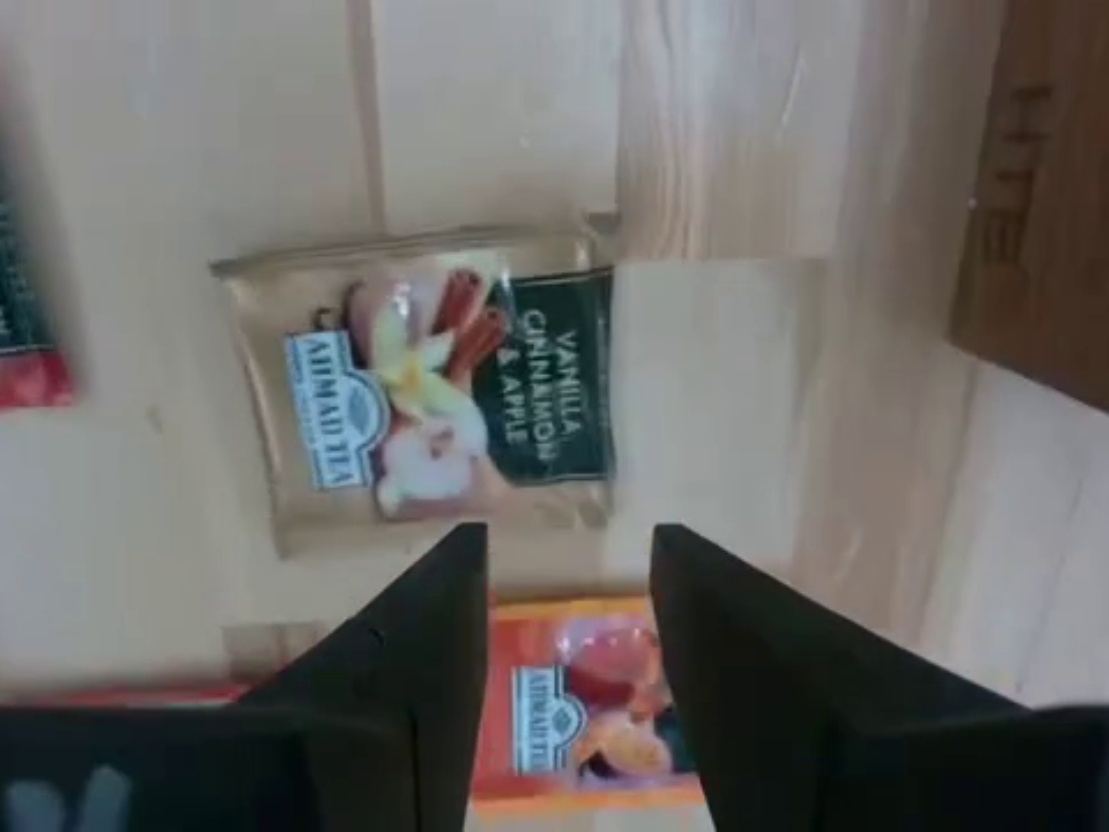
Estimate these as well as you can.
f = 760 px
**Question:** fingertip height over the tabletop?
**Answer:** 5.2 centimeters

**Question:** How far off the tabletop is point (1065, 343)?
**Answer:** 3.1 centimeters

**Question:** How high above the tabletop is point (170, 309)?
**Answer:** 0.0 centimeters

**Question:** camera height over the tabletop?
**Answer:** 14.8 centimeters

